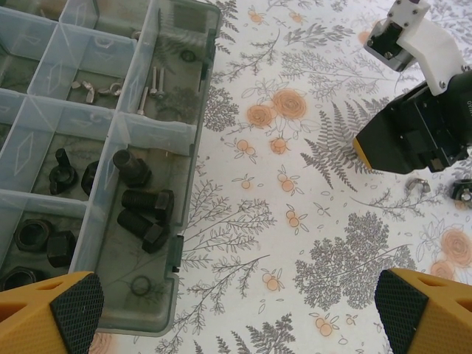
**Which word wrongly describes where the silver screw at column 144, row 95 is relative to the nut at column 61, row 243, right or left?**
left

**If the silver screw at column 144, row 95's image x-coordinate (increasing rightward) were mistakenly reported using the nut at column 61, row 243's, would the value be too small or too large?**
too small

